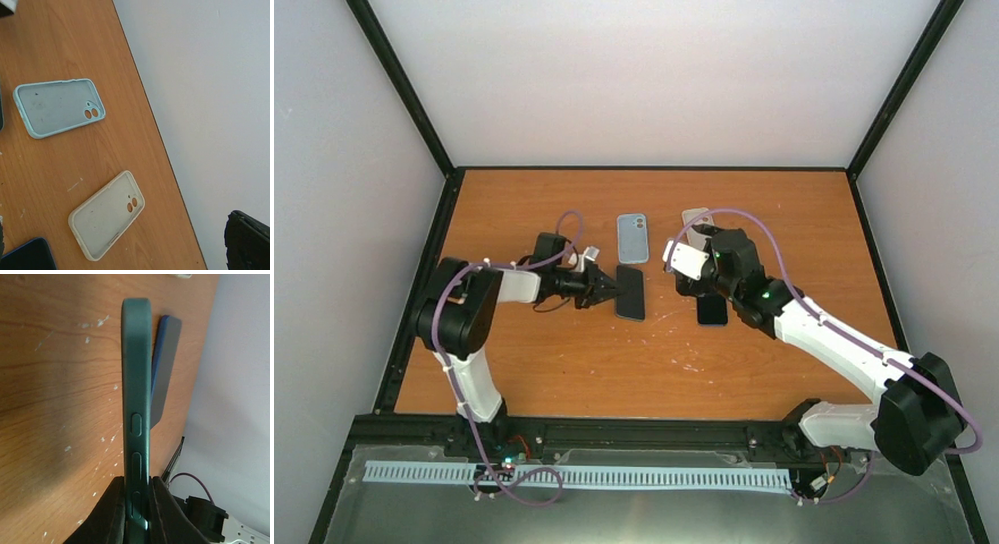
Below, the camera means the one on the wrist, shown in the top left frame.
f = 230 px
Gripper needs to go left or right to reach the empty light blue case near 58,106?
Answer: left
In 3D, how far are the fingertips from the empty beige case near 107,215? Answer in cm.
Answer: 27.1 cm
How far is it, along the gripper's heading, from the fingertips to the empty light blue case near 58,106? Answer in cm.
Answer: 25.8 cm
